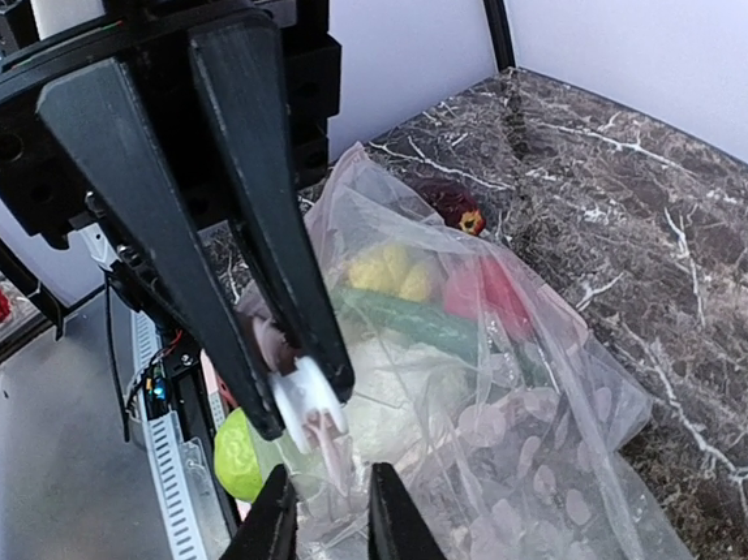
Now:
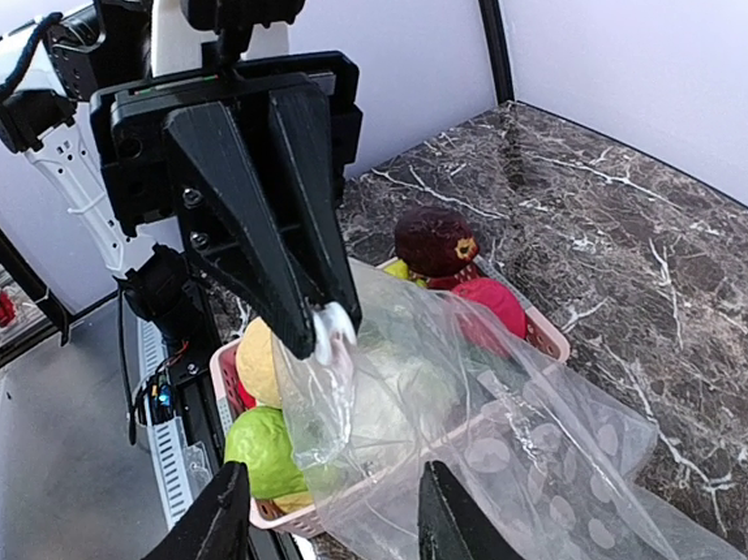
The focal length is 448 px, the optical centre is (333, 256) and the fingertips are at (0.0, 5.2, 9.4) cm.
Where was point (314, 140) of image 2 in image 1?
[258, 92]
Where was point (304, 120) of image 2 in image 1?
[240, 64]
